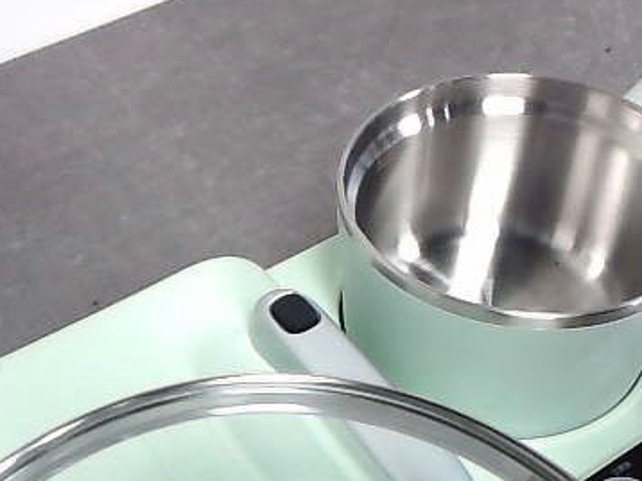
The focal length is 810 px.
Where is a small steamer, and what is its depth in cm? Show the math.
Location: (526, 275)
Edge pixels: (516, 74), (537, 434)
Apparent size = sqrt((537 - 516)^2 + (434 - 74)^2) = 361 px
True size ≈ 17.0 cm
Distance from the camera = focal length * true size / apparent size = 810 * 17.0 / 361 = 38.1 cm
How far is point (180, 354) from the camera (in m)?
0.371
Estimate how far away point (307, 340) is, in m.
0.326
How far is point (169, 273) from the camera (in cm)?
52.5
